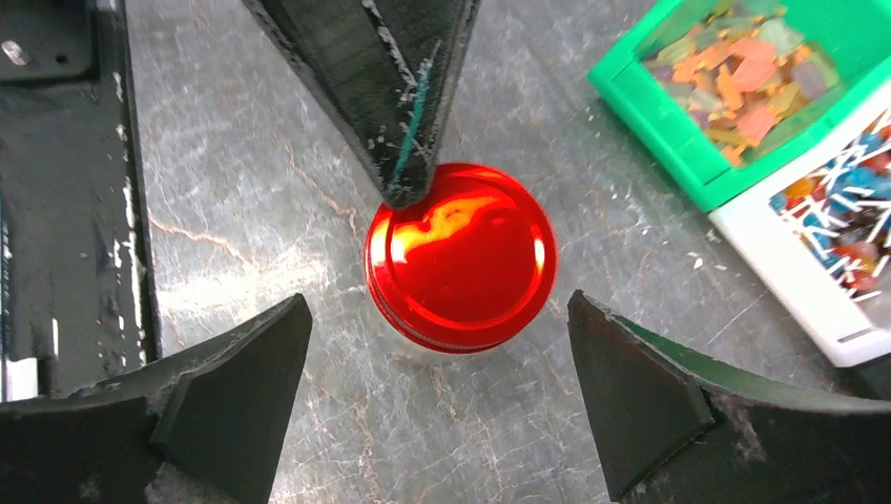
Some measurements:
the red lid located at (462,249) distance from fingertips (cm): 2
